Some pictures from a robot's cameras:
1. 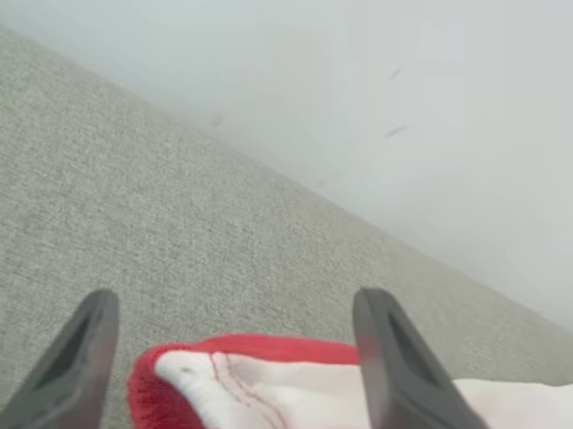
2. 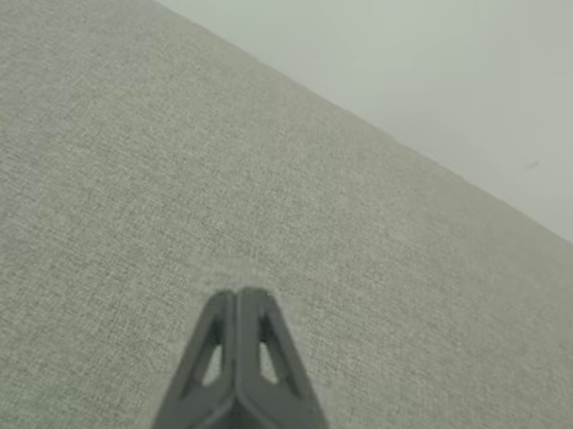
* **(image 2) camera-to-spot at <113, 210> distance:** 23.4 cm.
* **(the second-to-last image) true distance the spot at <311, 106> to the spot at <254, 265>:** 25.9 cm.
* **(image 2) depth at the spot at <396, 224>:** 33.7 cm.
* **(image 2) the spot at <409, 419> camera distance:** 22.8 cm.
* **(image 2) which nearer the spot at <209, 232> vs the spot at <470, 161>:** The spot at <209, 232>.
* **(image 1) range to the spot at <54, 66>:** 25.1 cm.
